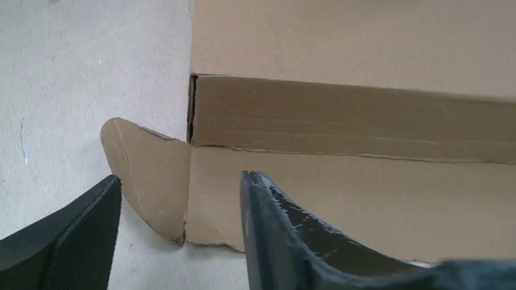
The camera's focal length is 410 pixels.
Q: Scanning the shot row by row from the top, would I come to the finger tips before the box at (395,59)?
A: No.
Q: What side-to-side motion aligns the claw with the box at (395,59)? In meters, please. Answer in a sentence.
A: The lateral shift required before the jaws line up with the box at (395,59) is 0.098 meters to the right.
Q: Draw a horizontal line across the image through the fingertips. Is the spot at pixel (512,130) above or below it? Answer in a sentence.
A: In the image, the spot at pixel (512,130) is above the fingertips.
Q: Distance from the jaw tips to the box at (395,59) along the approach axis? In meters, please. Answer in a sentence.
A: For the fingertips to be even with the box at (395,59), the arm must advance 0.066 meters.
